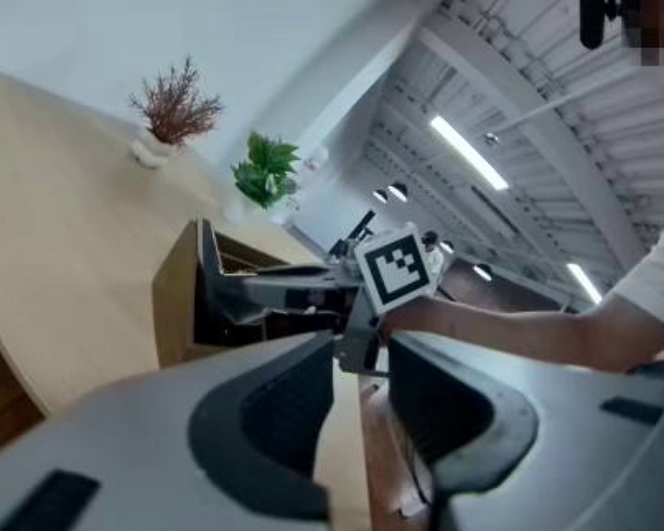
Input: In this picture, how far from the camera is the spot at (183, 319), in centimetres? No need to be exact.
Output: 24 cm.
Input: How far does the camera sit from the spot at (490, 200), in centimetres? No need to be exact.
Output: 336 cm.
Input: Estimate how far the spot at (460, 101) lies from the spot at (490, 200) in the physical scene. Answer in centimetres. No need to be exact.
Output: 173 cm.
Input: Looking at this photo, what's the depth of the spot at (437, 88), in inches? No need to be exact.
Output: 94 in.
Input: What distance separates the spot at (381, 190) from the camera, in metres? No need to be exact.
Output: 4.24 m.
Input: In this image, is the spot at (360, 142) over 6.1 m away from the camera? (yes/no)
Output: No.
